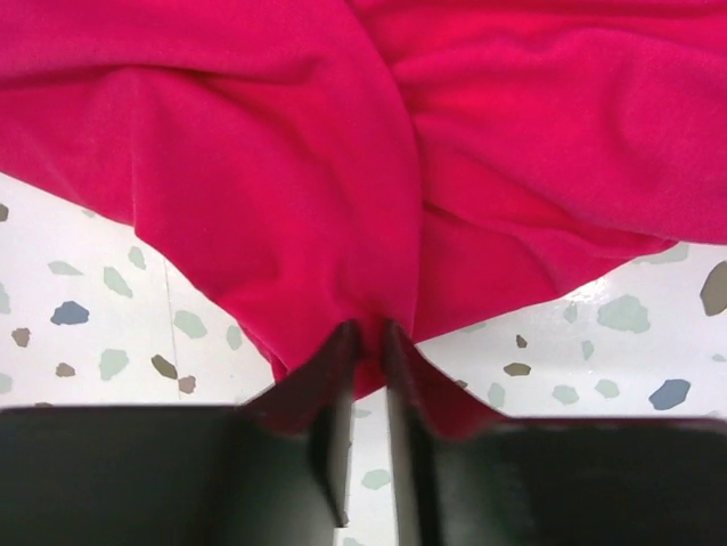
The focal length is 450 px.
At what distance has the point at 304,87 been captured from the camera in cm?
14.9

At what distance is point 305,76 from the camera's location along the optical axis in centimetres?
14.7

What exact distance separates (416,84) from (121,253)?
0.447 ft

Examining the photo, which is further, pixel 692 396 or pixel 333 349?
pixel 692 396

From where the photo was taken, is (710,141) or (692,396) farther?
(692,396)

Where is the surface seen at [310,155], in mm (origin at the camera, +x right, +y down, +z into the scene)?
(-18, -40, 154)

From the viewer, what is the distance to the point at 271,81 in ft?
0.490

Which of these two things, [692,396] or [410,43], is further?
[692,396]

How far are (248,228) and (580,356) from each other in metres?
0.136

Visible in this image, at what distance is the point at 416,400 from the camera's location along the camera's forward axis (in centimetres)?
8.2

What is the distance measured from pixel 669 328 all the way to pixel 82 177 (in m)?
0.229

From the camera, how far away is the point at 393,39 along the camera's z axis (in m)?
0.144

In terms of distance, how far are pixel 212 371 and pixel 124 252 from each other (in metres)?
0.062

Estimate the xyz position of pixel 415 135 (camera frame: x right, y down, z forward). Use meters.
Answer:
(0.018, -0.047, 0.152)

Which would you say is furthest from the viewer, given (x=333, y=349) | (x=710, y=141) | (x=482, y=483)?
(x=710, y=141)

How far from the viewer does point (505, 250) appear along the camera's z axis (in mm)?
159

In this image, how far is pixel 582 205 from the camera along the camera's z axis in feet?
0.480

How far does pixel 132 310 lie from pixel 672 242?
213mm

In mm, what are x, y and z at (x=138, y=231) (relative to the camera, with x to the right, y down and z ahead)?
(-81, -15, 162)

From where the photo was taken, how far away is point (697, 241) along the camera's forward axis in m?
0.146

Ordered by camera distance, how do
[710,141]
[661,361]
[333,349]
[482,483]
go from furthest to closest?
[661,361] > [710,141] > [333,349] > [482,483]

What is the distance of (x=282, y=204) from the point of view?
157mm

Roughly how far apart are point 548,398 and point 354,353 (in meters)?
0.094
